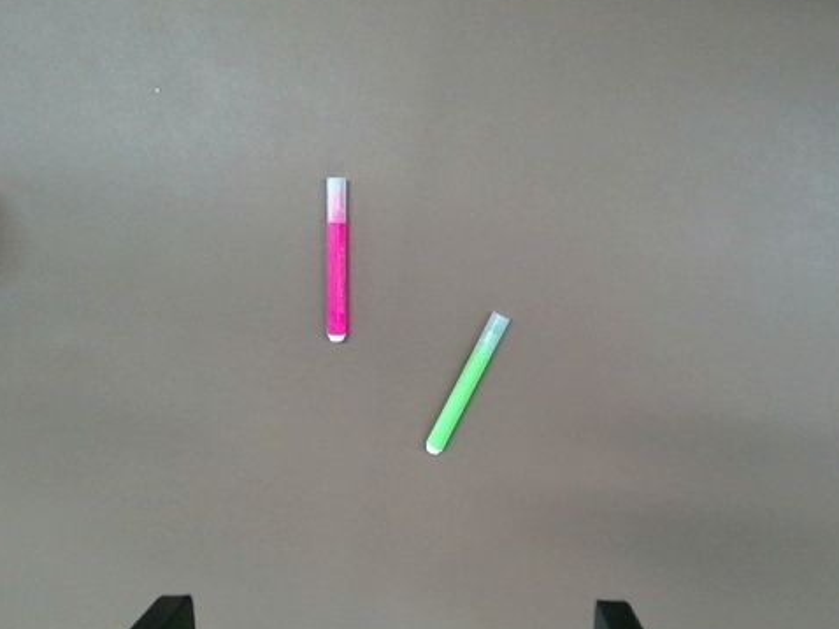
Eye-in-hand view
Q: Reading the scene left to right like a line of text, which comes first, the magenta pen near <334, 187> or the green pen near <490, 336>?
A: the magenta pen
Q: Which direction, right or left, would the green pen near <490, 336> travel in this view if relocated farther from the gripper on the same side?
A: right
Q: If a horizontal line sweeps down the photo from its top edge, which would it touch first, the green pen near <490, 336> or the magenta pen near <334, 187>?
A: the magenta pen
